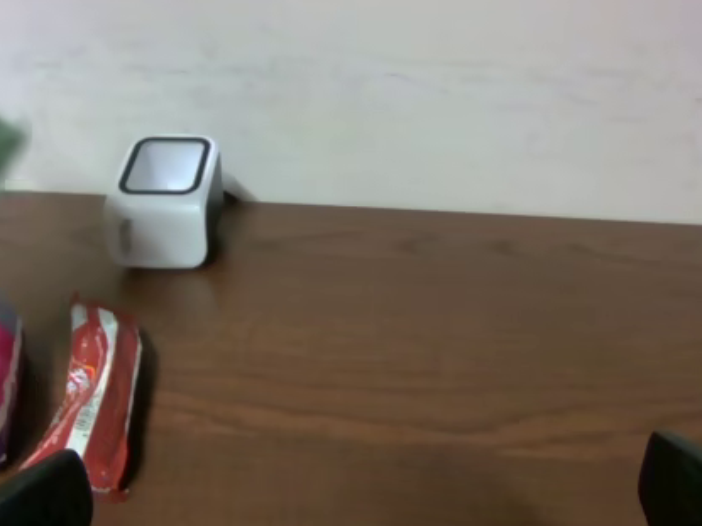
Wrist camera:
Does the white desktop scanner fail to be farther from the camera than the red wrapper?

No.

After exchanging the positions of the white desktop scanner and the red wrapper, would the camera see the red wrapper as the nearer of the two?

No.

